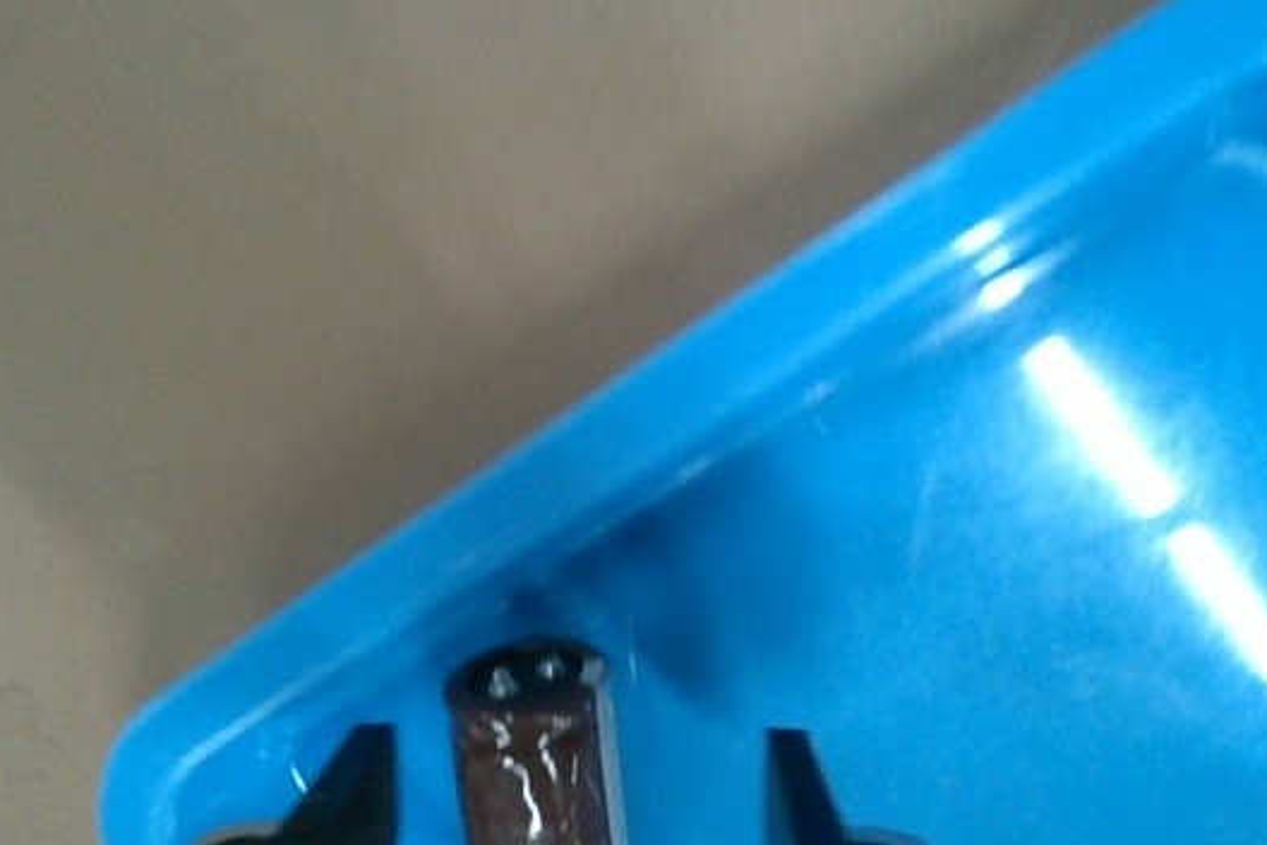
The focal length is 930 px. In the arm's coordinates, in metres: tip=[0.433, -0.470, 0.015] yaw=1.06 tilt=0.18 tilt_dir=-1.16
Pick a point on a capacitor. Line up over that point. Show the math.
Capacitor: at (545, 819)
Spot straight below the gripper: (578, 803)
Gap right in the image ≈ -0.002 m
Gap up in the image ≈ 0.008 m
Image right, in the arm's axes = (cos(yaw), sin(yaw)) = (cos(1.06), sin(1.06)) = (0.489, 0.872)
Image up, in the arm's axes = (-sin(yaw), cos(yaw)) = (-0.872, 0.489)
Move = gap right × image right + gap up × image up = -0.002 × (0.489, 0.872) + 0.008 × (-0.872, 0.489) = (-0.008, 0.002) m
Goal = tip + move = (0.433, -0.470) + (-0.008, 0.002) = (0.425, -0.468) m
Distance to move = √((-0.008)² + 0.002²) = 0.008 m
Lined up before the move (within 0.02 m)? 0.008 < 0.02, so yes
